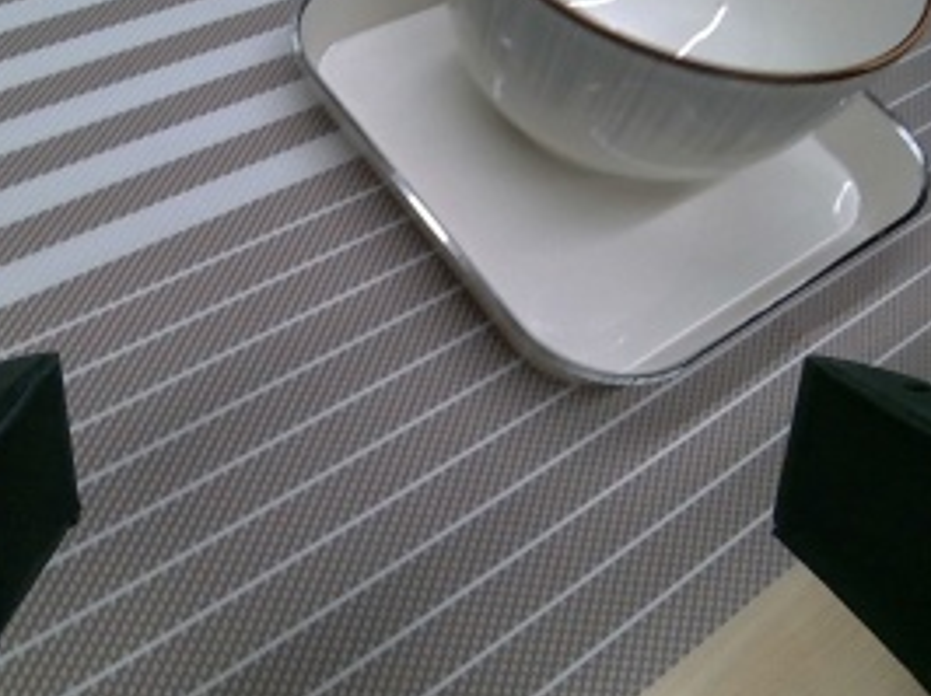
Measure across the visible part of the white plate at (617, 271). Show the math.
Actual size ≈ 15.0 cm
Opposite edges: (328, 102), (817, 272)
Size in pixels = √((817 − 328)² + (272 − 102)²) = 518 px
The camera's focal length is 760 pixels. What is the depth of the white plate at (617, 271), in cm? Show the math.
Depth = focal length × actual size ÷ size in pixels = 760 × 15.0 ÷ 518 = 22.0 cm
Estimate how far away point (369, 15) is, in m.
0.240
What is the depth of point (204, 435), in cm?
17.7
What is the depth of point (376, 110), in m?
0.229
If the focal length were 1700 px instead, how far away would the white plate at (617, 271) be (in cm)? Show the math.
Depth = focal length × actual size ÷ size in pixels = 1700 × 15.0 ÷ 518 = 49.2 cm
